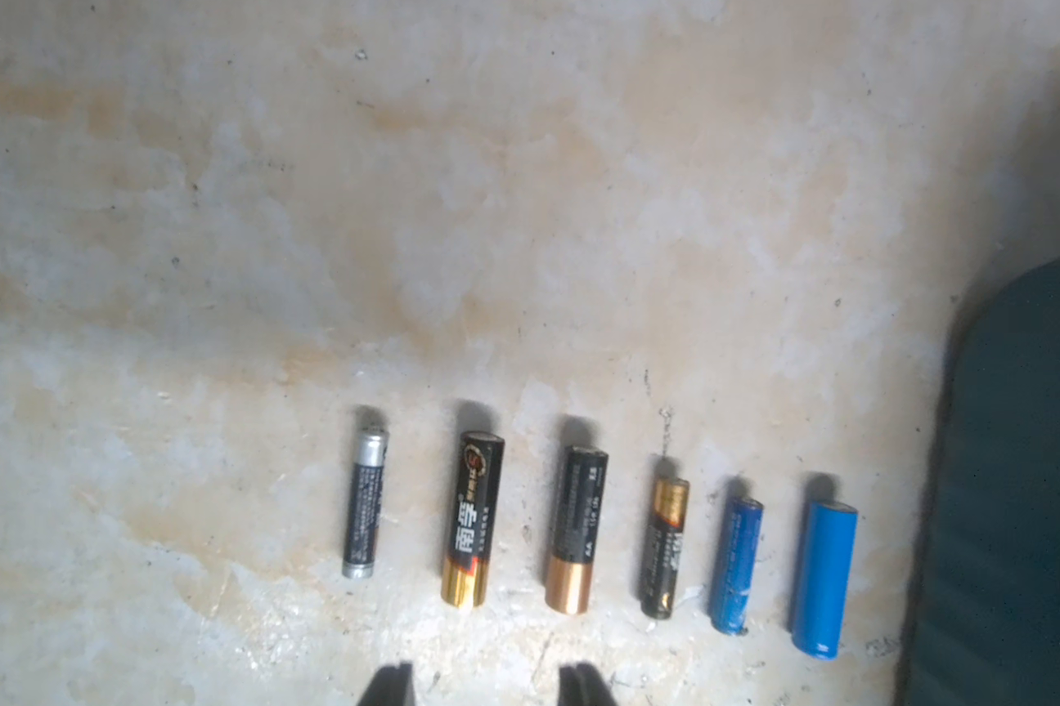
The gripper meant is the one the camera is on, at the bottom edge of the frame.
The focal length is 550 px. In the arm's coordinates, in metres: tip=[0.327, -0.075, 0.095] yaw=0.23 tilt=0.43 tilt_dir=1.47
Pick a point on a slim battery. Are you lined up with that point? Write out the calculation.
Slim battery: at (478, 468)
Spot straight below the gripper: (469, 546)
Offset right in the image ~ 0.003 m
Offset up in the image ~ 0.022 m
Image right, in the arm's axes = (cos(yaw), sin(yaw)) = (cos(0.23), sin(0.23)) = (0.974, 0.228)
Image up, in the arm's axes = (-sin(yaw), cos(yaw)) = (-0.228, 0.974)
Move = offset right * image right + offset up * image up = 0.003 * (0.974, 0.228) + 0.022 * (-0.228, 0.974) = (-0.002, 0.022) m
Goal = tip + move = (0.327, -0.075) + (-0.002, 0.022) = (0.325, -0.053) m
Length of the move = sqrt((-0.002)**2 + 0.022**2) = 0.022 m
Lined up (within 0.02 m)? 0.022 >= 0.02, so no
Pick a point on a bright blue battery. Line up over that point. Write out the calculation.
Bright blue battery: at (833, 519)
Spot straight below the gripper: (469, 546)
Offset right in the image ~ 0.121 m
Offset up in the image ~ 0.002 m
Image right, in the arm's axes = (cos(yaw), sin(yaw)) = (cos(0.23), sin(0.23)) = (0.974, 0.228)
Image up, in the arm's axes = (-sin(yaw), cos(yaw)) = (-0.228, 0.974)
Move = offset right * image right + offset up * image up = 0.121 * (0.974, 0.228) + 0.002 * (-0.228, 0.974) = (0.117, 0.030) m
Goal = tip + move = (0.327, -0.075) + (0.117, 0.030) = (0.444, -0.045) m
Length of the move = sqrt(0.117**2 + 0.030**2) = 0.121 m
Already lined up (within 0.02 m)? 0.121 >= 0.02, so no
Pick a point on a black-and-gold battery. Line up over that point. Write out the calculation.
Black-and-gold battery: at (581, 485)
Spot straight below the gripper: (469, 546)
Offset right in the image ~ 0.034 m
Offset up in the image ~ 0.016 m
Image right, in the arm's axes = (cos(yaw), sin(yaw)) = (cos(0.23), sin(0.23)) = (0.974, 0.228)
Image up, in the arm's axes = (-sin(yaw), cos(yaw)) = (-0.228, 0.974)
Move = offset right * image right + offset up * image up = 0.034 * (0.974, 0.228) + 0.016 * (-0.228, 0.974) = (0.029, 0.023) m
Goal = tip + move = (0.327, -0.075) + (0.029, 0.023) = (0.356, -0.052) m
Length of the move = sqrt(0.029**2 + 0.023**2) = 0.037 m
Already lined up (within 0.02 m)? 0.037 >= 0.02, so no
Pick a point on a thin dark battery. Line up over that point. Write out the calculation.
Thin dark battery: at (669, 502)
Spot straight below the gripper: (469, 546)
Offset right in the image ~ 0.065 m
Offset up in the image ~ 0.008 m
Image right, in the arm's axes = (cos(yaw), sin(yaw)) = (cos(0.23), sin(0.23)) = (0.974, 0.228)
Image up, in the arm's axes = (-sin(yaw), cos(yaw)) = (-0.228, 0.974)
Move = offset right * image right + offset up * image up = 0.065 * (0.974, 0.228) + 0.008 * (-0.228, 0.974) = (0.061, 0.023) m
Goal = tip + move = (0.327, -0.075) + (0.061, 0.023) = (0.388, -0.052) m
Length of the move = sqrt(0.061**2 + 0.023**2) = 0.065 m
Already lined up (within 0.02 m)? 0.065 >= 0.02, so no
